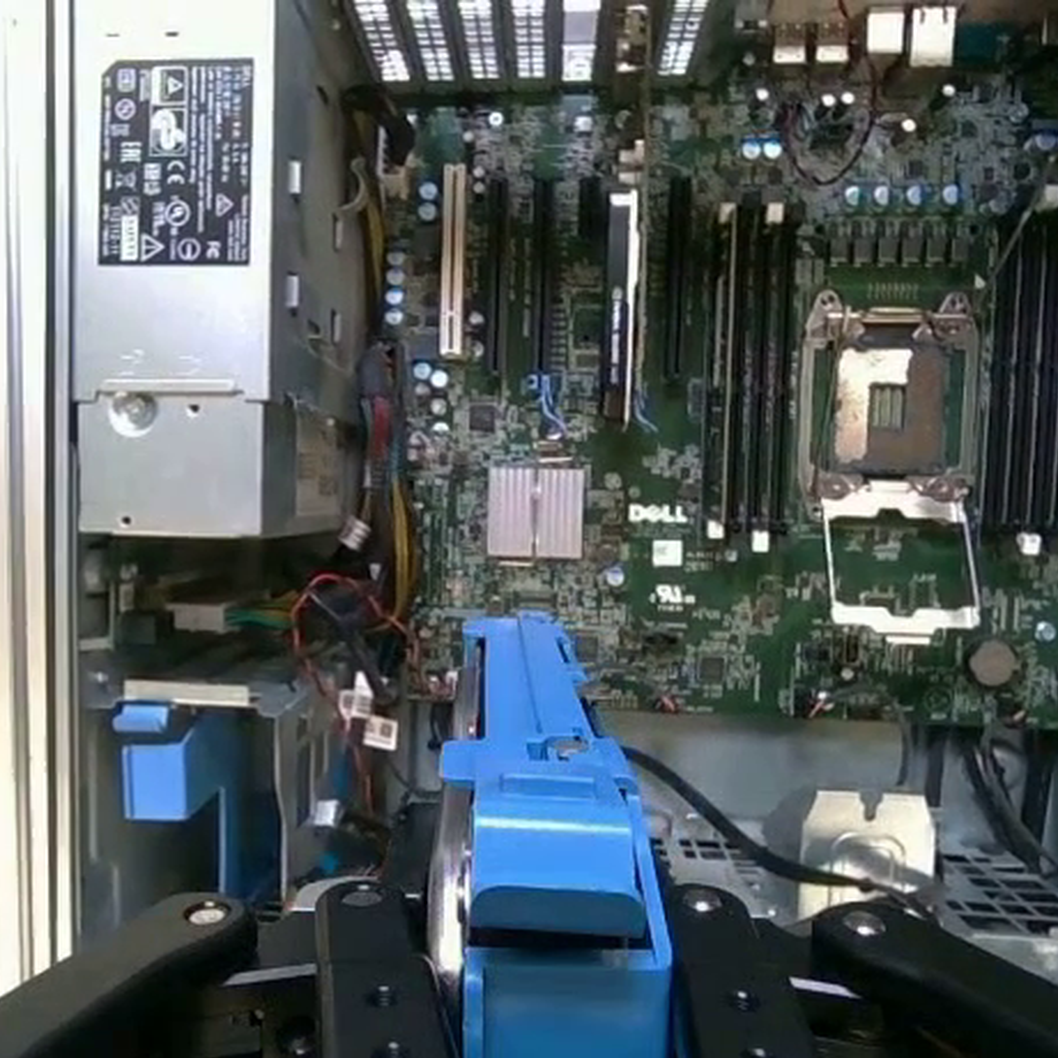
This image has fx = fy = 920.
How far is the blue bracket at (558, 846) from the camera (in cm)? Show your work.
Actual span ≈ 2.1 cm
Edge pixels: (471, 853), (650, 839)
Apparent span = √((650 - 471)² + (853 - 839)²) = 180 px
Depth = focal length · actual span / apparent span = 920 · 2.1 / 180 = 10.7 cm
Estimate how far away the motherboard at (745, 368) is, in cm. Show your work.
Actual span ≈ 30.0 cm
Edge pixels: (734, 711), (755, 59)
Apparent span = √((755 - 734)² + (711 - 59)²) = 652 px
Depth = focal length · actual span / apparent span = 920 · 30.0 / 652 = 42.3 cm
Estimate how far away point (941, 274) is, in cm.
41.0
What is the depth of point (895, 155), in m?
0.408
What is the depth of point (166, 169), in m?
0.292
